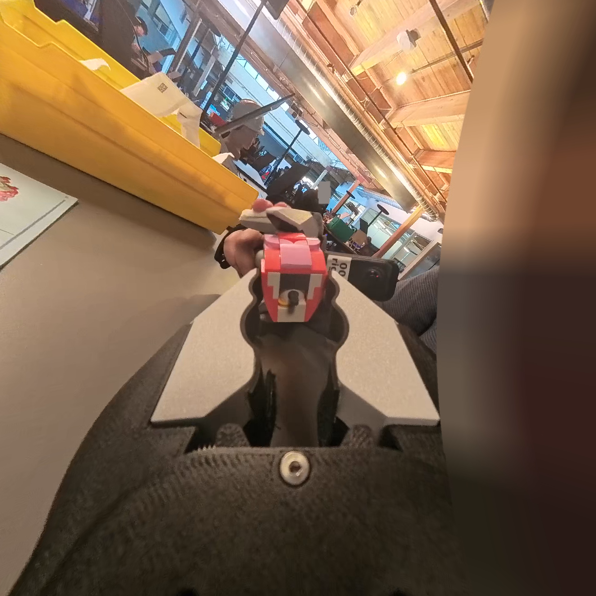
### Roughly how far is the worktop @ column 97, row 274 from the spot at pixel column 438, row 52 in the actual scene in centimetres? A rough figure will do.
521 centimetres.

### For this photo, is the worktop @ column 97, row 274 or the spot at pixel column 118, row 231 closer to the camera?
The worktop @ column 97, row 274.

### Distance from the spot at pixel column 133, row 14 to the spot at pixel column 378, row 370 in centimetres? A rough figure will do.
261 centimetres.

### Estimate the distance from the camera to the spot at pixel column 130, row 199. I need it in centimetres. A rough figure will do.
32 centimetres.

